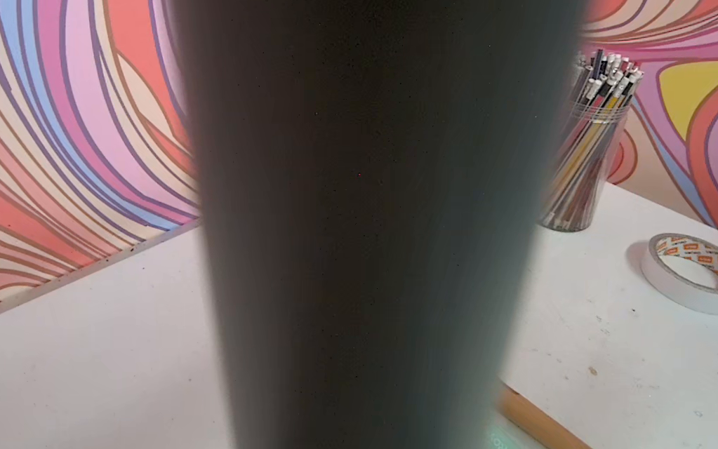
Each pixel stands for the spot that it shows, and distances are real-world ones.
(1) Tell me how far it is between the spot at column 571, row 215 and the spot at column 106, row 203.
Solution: 0.529 m
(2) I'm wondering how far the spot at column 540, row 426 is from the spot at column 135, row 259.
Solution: 0.402 m
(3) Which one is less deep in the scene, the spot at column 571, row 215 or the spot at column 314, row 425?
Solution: the spot at column 314, row 425
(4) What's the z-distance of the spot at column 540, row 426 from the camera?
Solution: 0.380 m
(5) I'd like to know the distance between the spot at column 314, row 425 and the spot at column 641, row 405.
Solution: 0.420 m
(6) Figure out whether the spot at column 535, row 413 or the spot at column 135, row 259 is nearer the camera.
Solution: the spot at column 535, row 413
